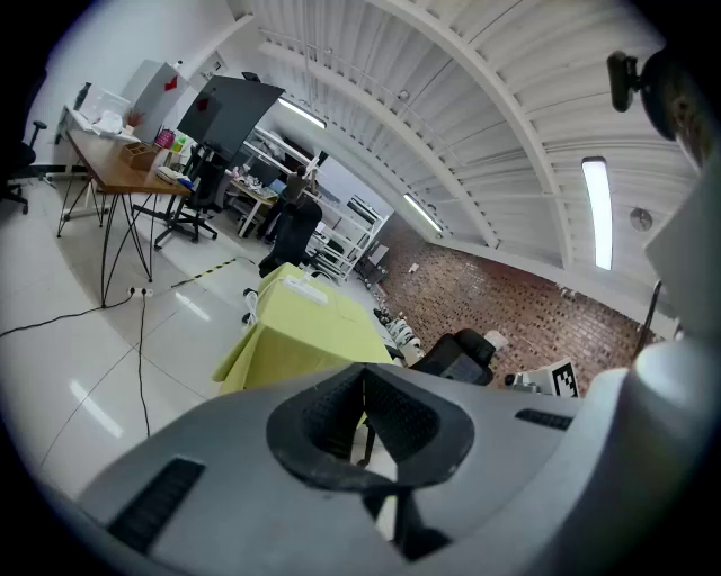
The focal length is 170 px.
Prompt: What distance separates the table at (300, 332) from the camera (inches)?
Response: Roughly 20.4 inches.

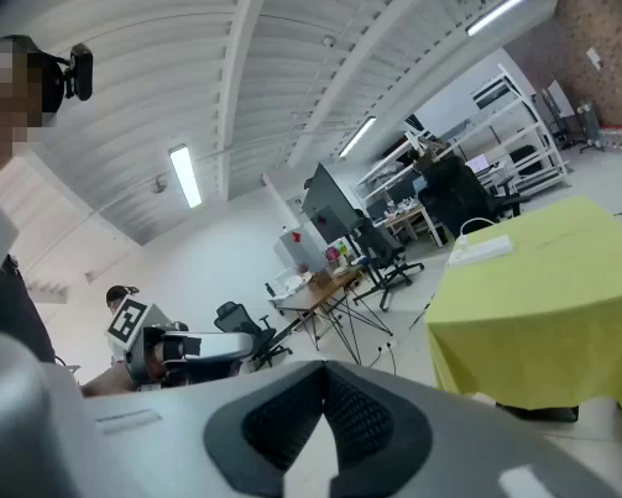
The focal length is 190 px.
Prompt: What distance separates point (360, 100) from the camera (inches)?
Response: Roughly 114.8 inches.

